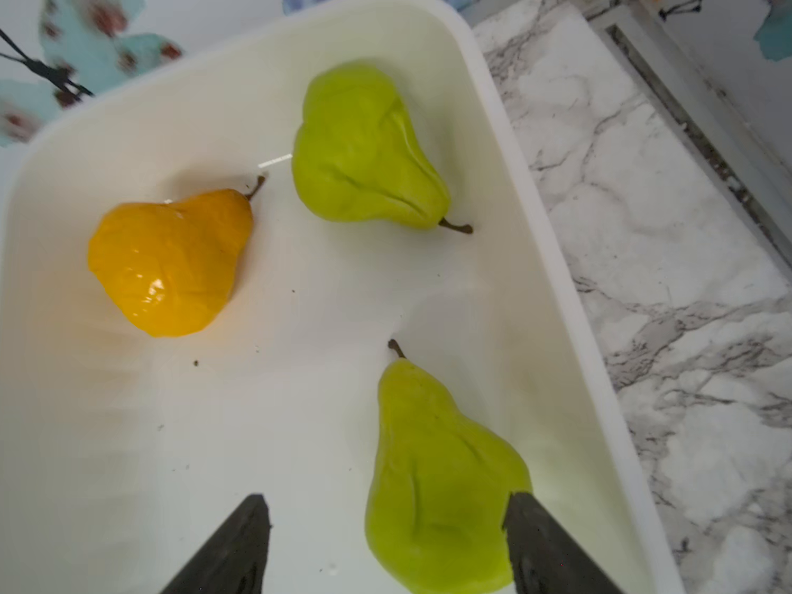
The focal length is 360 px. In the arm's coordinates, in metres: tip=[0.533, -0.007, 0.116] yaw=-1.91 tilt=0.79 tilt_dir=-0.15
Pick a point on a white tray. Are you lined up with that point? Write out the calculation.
White tray: at (50, 384)
Spot straight below the gripper: (397, 498)
Offset right in the image ≈ -0.178 m
Offset up in the image ≈ 0.040 m
Image right, in the arm's axes = (cos(yaw), sin(yaw)) = (cos(-1.91), sin(-1.91)) = (-0.333, -0.943)
Image up, in the arm's axes = (-sin(yaw), cos(yaw)) = (0.943, -0.333)
Move = offset right · image right + offset up · image up = -0.178 · (-0.333, -0.943) + 0.040 · (0.943, -0.333) = (0.097, 0.155) m
New position = tip + move = (0.533, -0.007) + (0.097, 0.155) = (0.630, 0.148) m
Distance to move = √(0.097² + 0.155²) = 0.183 m
Lined up (within 0.02 m)? 0.183 ≥ 0.02, so no
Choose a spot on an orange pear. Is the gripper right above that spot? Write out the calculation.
Orange pear: at (169, 263)
Spot straight below the gripper: (397, 498)
Offset right in the image ≈ -0.110 m
Offset up in the image ≈ 0.093 m
Image right, in the arm's axes = (cos(yaw), sin(yaw)) = (cos(-1.91), sin(-1.91)) = (-0.333, -0.943)
Image up, in the arm's axes = (-sin(yaw), cos(yaw)) = (0.943, -0.333)
Move = offset right · image right + offset up · image up = -0.110 · (-0.333, -0.943) + 0.093 · (0.943, -0.333) = (0.124, 0.073) m
New position = tip + move = (0.533, -0.007) + (0.124, 0.073) = (0.657, 0.066) m
Distance to move = √(0.124² + 0.073²) = 0.144 m
Lined up (within 0.02 m)? 0.144 ≥ 0.02, so no
